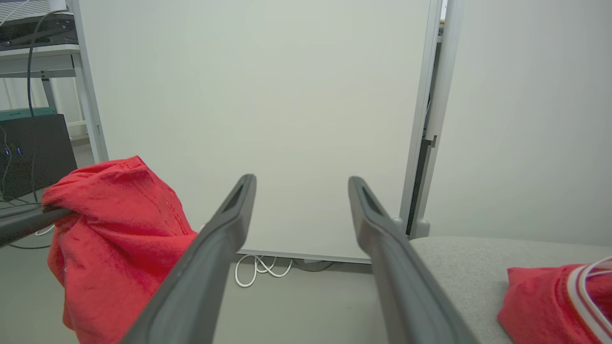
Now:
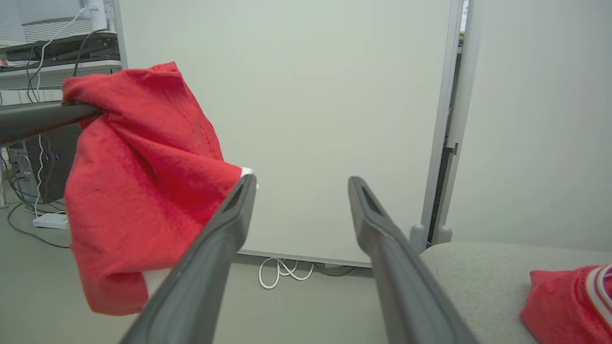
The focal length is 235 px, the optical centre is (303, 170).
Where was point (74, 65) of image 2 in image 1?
[29, 49]
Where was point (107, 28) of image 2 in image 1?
[66, 9]
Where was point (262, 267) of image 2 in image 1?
[238, 265]
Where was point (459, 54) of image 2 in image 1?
[439, 43]
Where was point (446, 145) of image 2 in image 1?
[425, 137]
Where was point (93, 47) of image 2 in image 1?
[49, 30]
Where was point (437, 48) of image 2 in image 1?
[416, 38]
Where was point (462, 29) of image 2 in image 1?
[442, 18]
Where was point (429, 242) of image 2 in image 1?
[408, 236]
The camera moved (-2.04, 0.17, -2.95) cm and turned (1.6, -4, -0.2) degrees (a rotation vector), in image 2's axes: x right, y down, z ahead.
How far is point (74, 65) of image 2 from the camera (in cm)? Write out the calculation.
Match in image 1: (29, 49)
Lens distortion: too large to triangulate
Depth by eye: about 84.9 cm
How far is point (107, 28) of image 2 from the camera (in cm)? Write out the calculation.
Match in image 1: (66, 9)
Lens distortion: too large to triangulate
Depth by eye: about 81.2 cm
